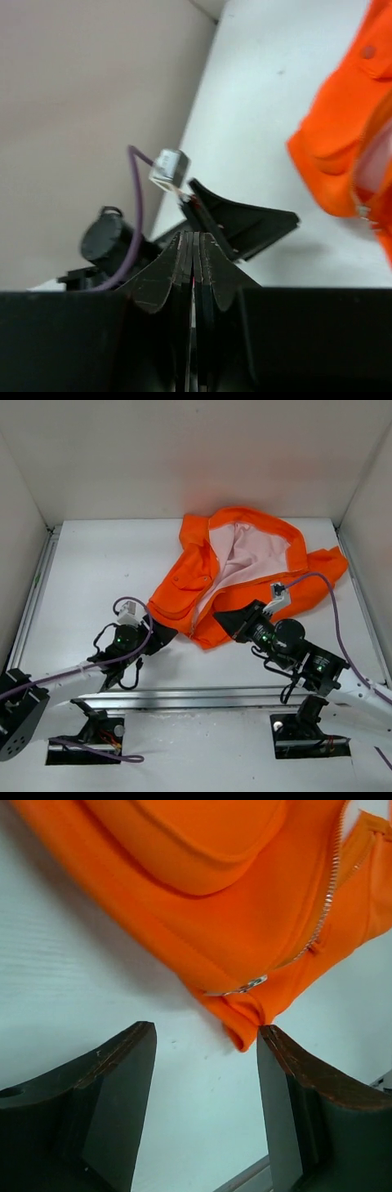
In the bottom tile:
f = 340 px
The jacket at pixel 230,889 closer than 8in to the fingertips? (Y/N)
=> Y
